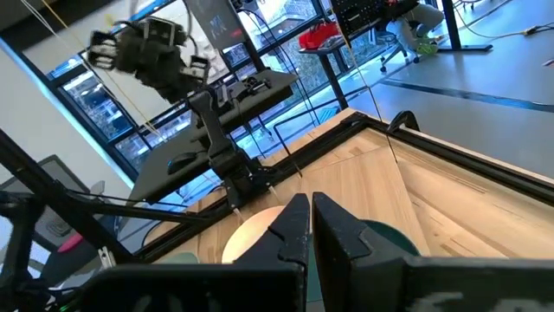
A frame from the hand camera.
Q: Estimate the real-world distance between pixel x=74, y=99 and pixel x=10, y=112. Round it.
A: about 0.6 m
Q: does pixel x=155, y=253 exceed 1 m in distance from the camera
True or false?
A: false
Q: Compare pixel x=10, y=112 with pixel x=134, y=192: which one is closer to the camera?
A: pixel x=134, y=192
